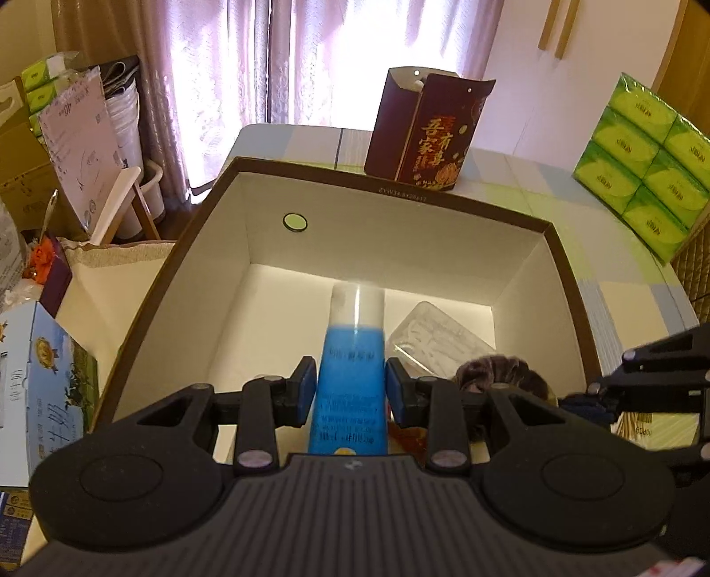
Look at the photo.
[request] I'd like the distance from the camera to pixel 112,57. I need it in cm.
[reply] 86.8 centimetres
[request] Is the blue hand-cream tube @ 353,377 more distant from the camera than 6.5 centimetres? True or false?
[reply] True
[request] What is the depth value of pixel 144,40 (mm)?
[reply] 807 millimetres
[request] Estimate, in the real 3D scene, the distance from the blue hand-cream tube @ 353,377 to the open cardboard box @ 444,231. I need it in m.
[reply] 0.152 metres
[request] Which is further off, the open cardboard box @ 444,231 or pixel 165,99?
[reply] Pixel 165,99
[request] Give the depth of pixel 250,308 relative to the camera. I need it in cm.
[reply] 27.9 centimetres
